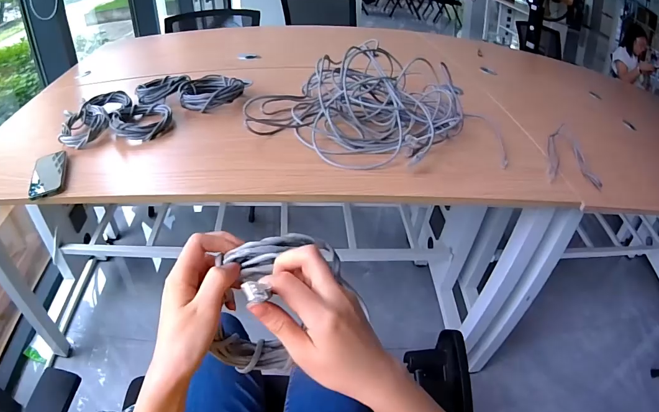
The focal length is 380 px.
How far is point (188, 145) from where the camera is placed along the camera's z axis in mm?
683

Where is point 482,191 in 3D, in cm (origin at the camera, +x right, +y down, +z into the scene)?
(27.4, -2.8, 64.3)

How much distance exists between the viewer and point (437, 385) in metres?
0.528

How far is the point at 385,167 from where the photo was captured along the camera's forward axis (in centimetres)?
65.7

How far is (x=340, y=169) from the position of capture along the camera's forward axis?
2.099ft

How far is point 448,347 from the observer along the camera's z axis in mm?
557

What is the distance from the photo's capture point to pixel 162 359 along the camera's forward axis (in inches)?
9.76

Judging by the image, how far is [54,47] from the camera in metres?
1.092

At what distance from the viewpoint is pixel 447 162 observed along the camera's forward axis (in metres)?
0.697

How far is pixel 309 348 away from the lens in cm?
25.5

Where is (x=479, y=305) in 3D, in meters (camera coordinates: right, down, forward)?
(0.432, 0.261, 0.990)

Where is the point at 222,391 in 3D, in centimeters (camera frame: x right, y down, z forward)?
(-15.6, 29.4, 53.6)
